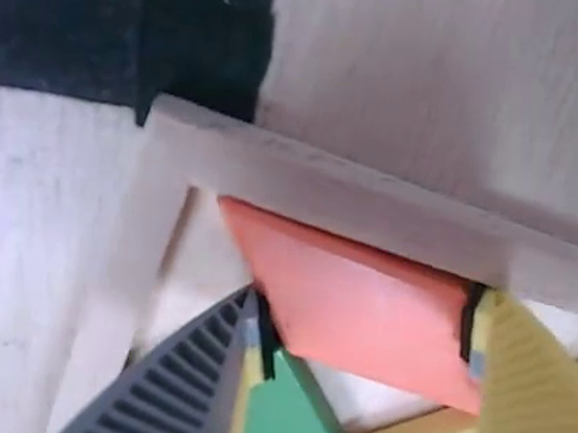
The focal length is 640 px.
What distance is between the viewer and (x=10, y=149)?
0.349 ft

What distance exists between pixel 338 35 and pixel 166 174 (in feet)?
0.12

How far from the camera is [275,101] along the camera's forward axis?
0.340 feet

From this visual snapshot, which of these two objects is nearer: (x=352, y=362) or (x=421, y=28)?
(x=421, y=28)

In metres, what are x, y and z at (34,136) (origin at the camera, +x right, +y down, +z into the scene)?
(-0.041, -0.013, 0.105)

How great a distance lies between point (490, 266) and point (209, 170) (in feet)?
0.18

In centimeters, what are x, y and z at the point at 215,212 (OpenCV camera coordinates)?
(-1.3, -0.1, 11.5)

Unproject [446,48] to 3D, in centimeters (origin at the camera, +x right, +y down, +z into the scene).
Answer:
(2.5, -2.7, 10.0)

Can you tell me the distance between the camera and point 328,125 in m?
0.11

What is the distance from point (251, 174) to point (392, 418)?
0.07 m

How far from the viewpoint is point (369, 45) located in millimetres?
100

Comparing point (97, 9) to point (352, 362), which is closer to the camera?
point (97, 9)

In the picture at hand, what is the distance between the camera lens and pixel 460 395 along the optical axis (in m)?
0.13

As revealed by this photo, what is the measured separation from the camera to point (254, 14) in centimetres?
9.7

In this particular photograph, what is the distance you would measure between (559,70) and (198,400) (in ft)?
0.25

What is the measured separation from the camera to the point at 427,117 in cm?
10.6

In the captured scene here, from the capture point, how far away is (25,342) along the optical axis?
126mm

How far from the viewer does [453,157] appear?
0.11 metres

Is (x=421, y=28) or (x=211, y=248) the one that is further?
(x=211, y=248)

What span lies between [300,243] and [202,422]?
0.117ft
